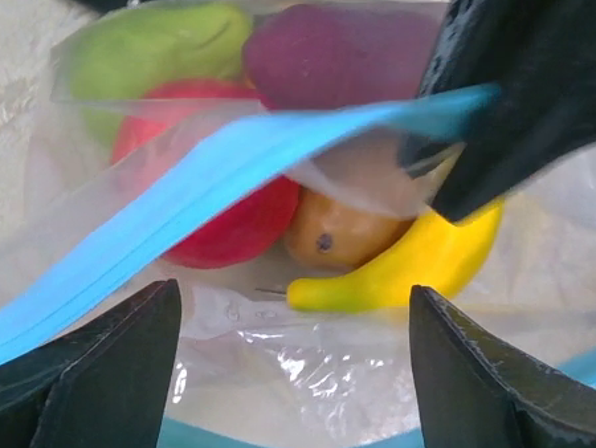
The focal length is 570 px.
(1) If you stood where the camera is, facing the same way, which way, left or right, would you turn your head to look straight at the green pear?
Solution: Left.
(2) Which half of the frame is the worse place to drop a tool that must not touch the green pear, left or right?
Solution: Left.
